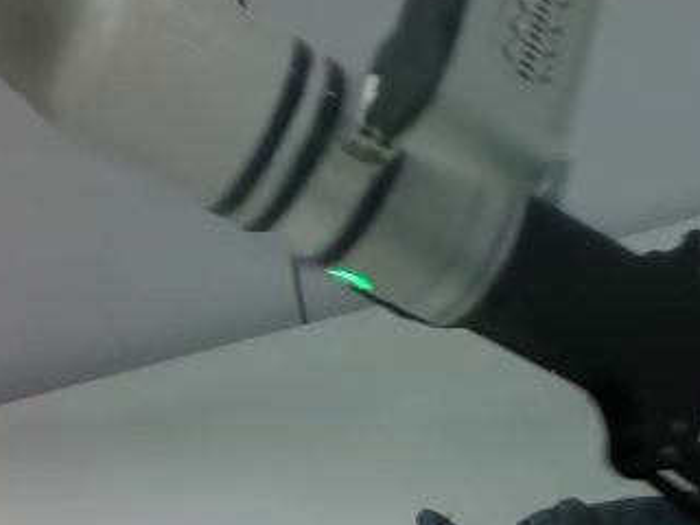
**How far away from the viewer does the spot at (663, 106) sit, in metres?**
approx. 0.87m

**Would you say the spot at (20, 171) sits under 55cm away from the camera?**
no

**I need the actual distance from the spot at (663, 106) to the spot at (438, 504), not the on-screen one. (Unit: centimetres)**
approx. 40cm

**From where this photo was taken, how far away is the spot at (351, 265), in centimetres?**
approx. 40cm

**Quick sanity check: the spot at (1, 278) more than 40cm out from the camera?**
yes

